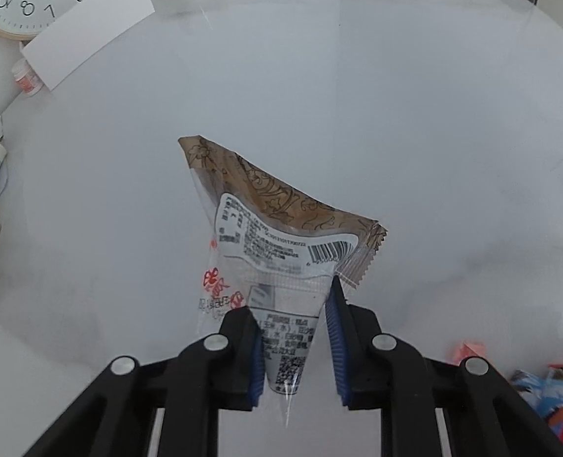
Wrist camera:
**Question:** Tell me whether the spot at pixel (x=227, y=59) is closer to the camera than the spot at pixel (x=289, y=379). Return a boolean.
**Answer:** false

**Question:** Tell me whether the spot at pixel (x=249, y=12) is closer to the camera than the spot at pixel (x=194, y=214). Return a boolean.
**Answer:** false

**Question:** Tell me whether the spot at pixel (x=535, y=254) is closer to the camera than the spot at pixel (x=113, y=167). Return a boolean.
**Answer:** true

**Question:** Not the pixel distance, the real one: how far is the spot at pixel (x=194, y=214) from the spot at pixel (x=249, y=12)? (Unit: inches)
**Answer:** 10.4

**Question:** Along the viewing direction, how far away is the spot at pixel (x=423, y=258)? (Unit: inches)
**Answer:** 7.4

